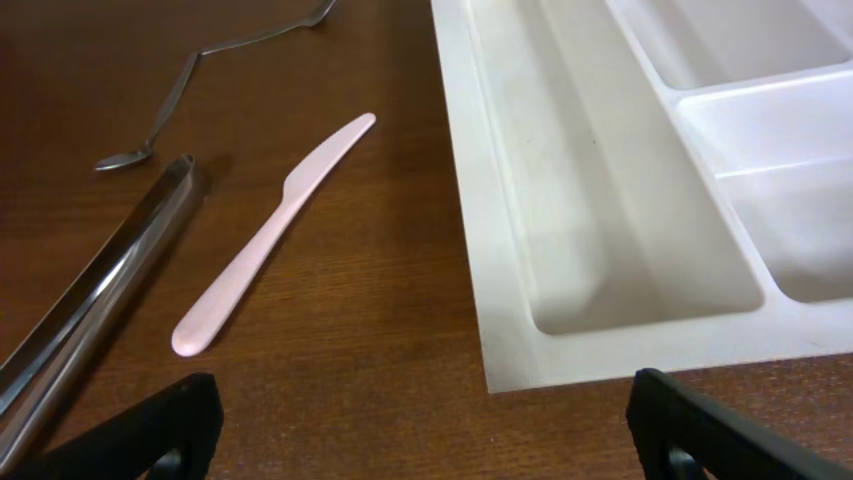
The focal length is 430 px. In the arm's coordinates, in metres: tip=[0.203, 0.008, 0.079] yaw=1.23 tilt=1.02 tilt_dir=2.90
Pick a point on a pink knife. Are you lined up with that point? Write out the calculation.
Pink knife: at (193, 334)
Where the gripper would land if it went straight down: (462, 447)
Gap right in the picture ≈ -0.131 m
Gap up in the picture ≈ 0.052 m
Picture right, in the arm's axes = (cos(yaw), sin(yaw)) = (cos(1.23), sin(1.23)) = (0.334, 0.942)
Picture up, in the arm's axes = (-sin(yaw), cos(yaw)) = (-0.942, 0.334)
Move = gap right × picture right + gap up × picture up = -0.131 × (0.334, 0.942) + 0.052 × (-0.942, 0.334) = (-0.093, -0.106) m
New position = tip + move = (0.203, 0.008) + (-0.093, -0.106) = (0.110, -0.098) m
Distance to move = √((-0.093)² + (-0.106)²) = 0.141 m
Lined up (within 0.02 m)? 0.141 ≥ 0.02, so no
